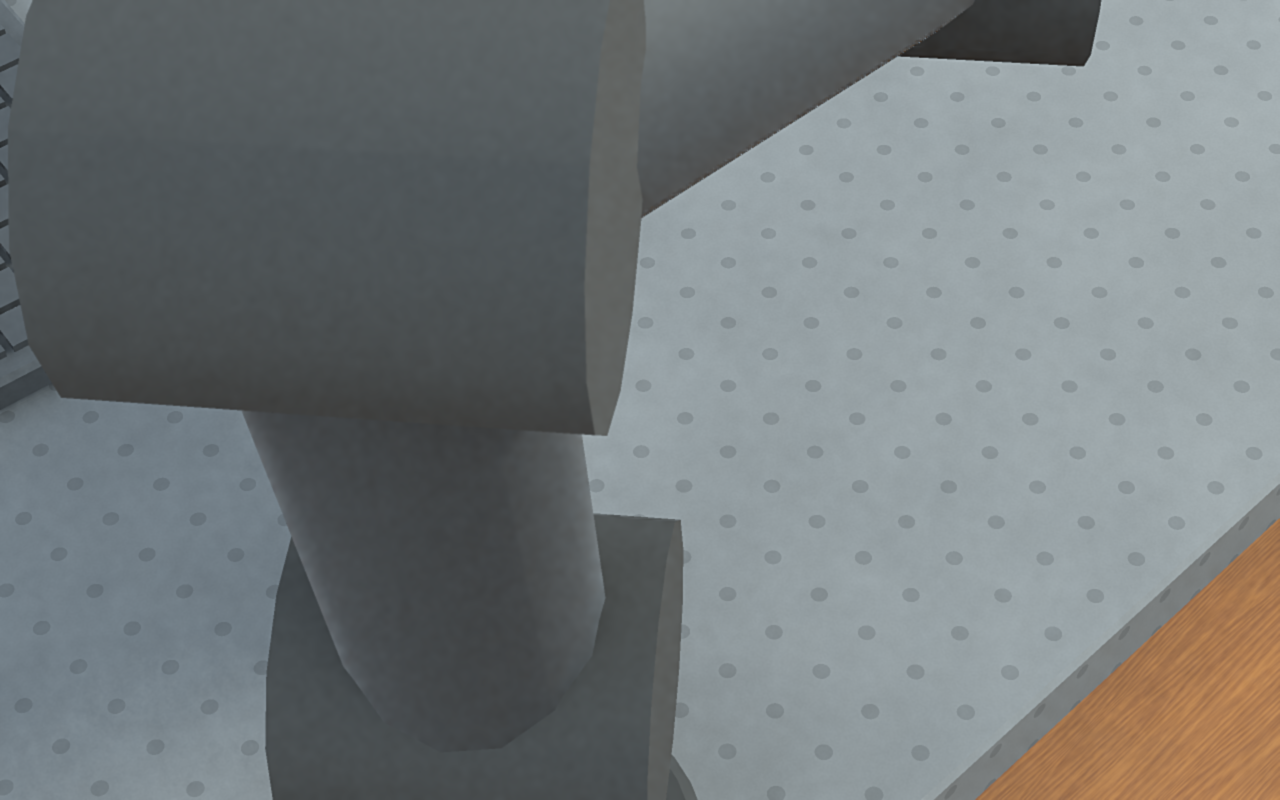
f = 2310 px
- pixel x=891, y=707 camera range: 27.8 inches
- real distance pixel x=427, y=770 to pixel x=891, y=707: 8.3 inches
- pixel x=1150, y=592 observed depth: 28.8 inches
- pixel x=14, y=330 observed depth: 31.3 inches
- more remote of pixel x=521, y=298 and pixel x=7, y=89: Pixel x=7, y=89
- pixel x=415, y=485 range from camera: 16.6 inches
- Euclidean distance pixel x=1150, y=592 to pixel x=521, y=298: 16.8 inches
